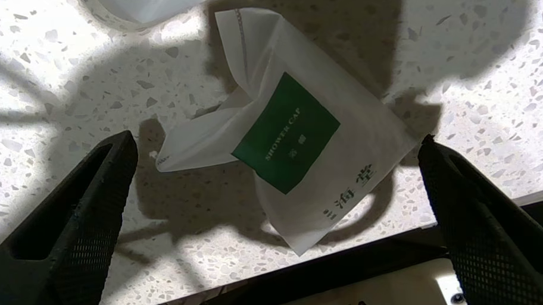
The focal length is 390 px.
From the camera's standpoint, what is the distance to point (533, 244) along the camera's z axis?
0.088 m

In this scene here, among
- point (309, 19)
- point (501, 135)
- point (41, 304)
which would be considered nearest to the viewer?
point (41, 304)

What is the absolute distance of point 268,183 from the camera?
0.129 meters

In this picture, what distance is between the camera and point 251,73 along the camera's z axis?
111 millimetres

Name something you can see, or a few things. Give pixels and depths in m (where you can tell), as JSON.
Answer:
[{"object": "green label", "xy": [286, 129], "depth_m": 0.114}, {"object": "clear pouch", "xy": [337, 154]}]

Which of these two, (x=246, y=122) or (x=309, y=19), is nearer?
(x=246, y=122)

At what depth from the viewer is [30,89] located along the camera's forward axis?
0.138 metres

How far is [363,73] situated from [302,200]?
50 millimetres

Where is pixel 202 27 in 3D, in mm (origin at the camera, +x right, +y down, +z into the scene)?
(-23, -42, 130)

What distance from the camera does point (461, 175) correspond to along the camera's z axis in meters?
0.110

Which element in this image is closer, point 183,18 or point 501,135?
point 183,18

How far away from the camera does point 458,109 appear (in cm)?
14.9

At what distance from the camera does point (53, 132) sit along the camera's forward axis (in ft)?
0.483

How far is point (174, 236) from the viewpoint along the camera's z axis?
18.0cm

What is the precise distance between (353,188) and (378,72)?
43mm

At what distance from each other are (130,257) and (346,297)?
17.2 cm

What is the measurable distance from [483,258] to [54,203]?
4.01 inches

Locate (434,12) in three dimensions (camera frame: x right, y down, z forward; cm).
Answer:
(5.2, -4.5, 12.8)
